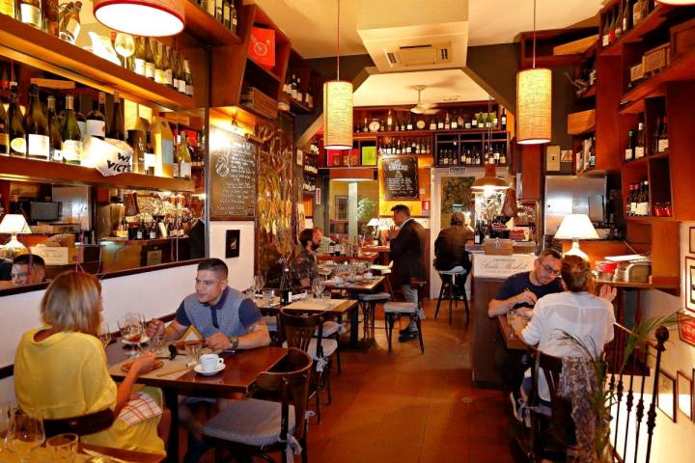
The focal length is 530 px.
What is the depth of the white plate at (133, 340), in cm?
298.8
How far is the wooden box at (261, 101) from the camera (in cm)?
488.3
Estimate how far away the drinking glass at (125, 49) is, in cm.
353.9
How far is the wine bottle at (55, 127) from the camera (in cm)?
306.1
